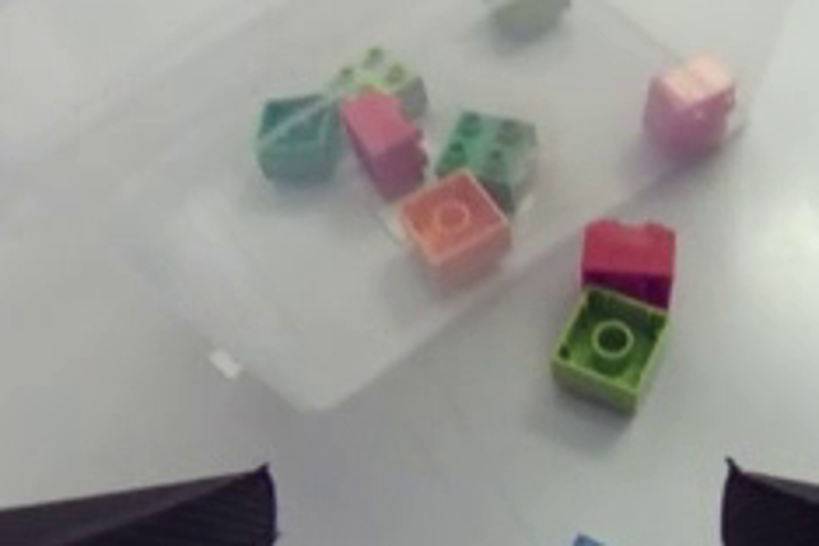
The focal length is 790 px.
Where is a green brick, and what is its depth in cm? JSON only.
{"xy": [610, 344], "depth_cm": 27.0}
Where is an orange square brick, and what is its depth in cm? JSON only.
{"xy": [453, 218], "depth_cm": 24.0}
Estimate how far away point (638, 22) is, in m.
0.222
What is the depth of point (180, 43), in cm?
12.9
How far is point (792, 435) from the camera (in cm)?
25.9
